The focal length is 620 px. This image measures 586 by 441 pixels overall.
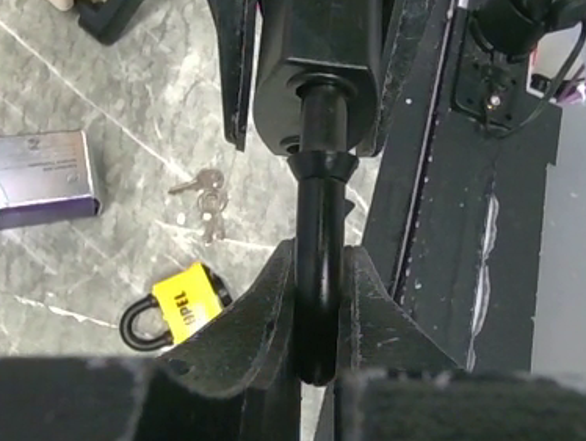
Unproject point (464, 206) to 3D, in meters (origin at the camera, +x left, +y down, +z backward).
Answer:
(-0.144, -0.012, -0.504)

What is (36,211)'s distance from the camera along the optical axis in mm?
398

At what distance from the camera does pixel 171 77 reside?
1.573 feet

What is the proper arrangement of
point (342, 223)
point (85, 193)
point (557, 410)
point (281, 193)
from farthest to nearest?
point (281, 193), point (85, 193), point (342, 223), point (557, 410)

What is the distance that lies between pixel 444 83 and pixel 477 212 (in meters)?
0.123

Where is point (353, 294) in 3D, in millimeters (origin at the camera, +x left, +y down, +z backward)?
(-11, 13, -109)

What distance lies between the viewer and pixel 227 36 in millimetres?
132

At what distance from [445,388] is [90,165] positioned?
39.5 cm

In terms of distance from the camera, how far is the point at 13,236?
41.8 centimetres

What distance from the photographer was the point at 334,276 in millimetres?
107

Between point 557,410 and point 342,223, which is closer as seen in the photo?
point 557,410

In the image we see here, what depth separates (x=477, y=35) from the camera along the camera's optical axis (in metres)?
0.552

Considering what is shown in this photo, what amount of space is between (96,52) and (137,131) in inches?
2.78

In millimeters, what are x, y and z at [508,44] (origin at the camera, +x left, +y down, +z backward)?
(-198, -162, -540)

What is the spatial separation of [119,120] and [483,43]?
33.0 centimetres

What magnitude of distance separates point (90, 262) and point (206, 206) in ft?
0.284

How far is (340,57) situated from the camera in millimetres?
109

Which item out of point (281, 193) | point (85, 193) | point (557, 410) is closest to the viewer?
point (557, 410)

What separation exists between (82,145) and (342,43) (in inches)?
12.94

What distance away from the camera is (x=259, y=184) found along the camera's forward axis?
1.543ft

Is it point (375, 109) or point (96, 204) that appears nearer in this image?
point (375, 109)

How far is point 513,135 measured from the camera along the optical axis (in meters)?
0.538

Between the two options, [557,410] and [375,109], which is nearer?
[557,410]
